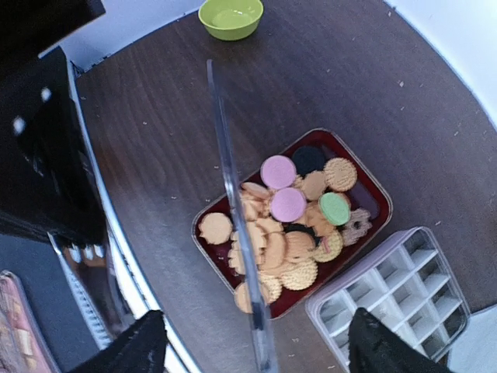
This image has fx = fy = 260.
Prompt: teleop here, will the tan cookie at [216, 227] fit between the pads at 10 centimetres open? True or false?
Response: True.

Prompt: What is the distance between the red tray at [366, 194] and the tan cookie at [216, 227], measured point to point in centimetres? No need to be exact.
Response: That's roughly 21 centimetres.

